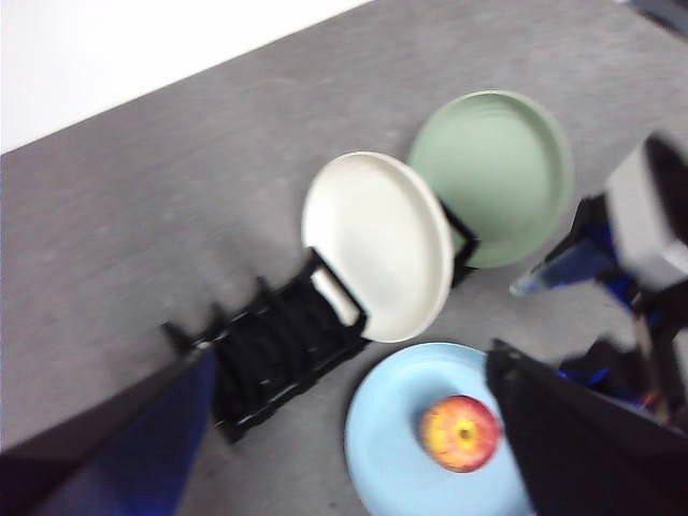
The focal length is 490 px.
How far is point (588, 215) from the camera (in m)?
0.333
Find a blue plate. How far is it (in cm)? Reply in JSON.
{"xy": [398, 478], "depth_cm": 48.9}
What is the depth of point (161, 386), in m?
0.102
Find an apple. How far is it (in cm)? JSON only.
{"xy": [459, 429], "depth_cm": 45.8}
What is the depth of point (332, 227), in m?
0.555
